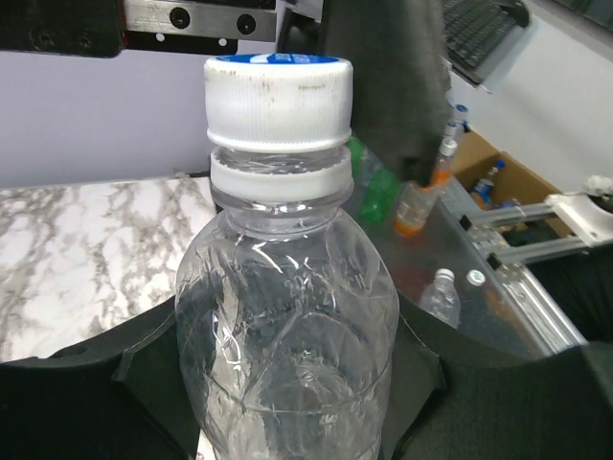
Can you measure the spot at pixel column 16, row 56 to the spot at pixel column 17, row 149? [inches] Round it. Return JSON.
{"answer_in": 7}

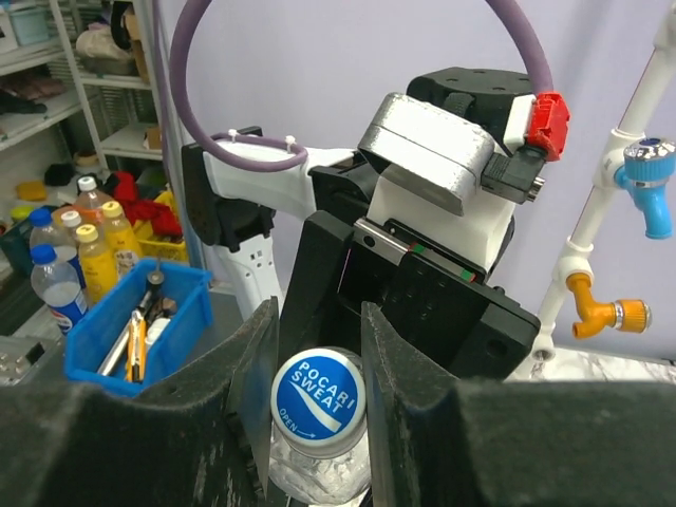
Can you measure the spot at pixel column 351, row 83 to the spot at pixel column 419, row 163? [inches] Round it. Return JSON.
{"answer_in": 22}

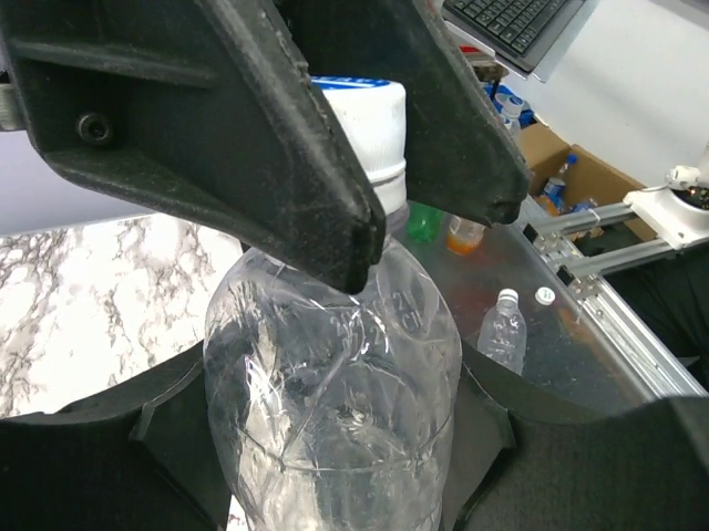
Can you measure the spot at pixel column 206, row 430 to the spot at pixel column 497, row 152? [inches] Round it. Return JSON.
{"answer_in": 3}

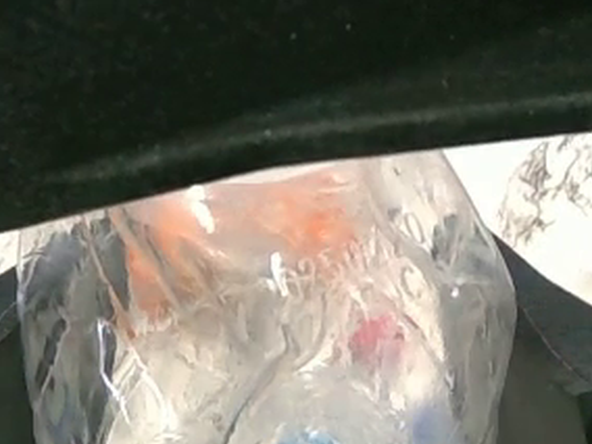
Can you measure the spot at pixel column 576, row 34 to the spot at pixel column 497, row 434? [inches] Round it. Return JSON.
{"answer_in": 2}

